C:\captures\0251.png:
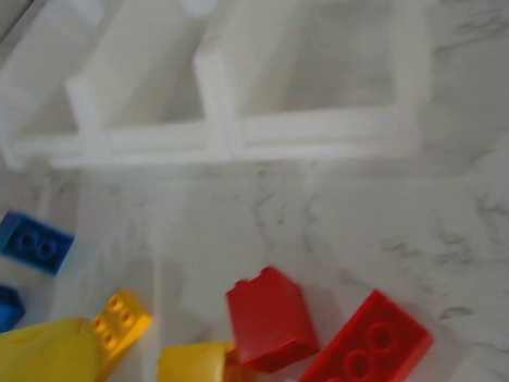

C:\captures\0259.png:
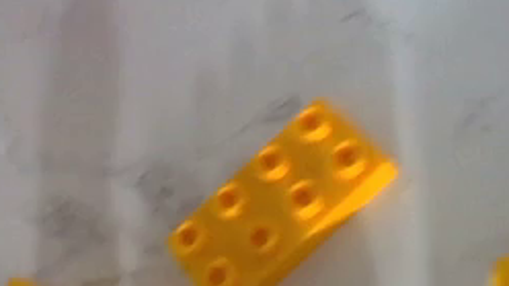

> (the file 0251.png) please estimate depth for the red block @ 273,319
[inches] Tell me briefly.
8.1 inches or so.
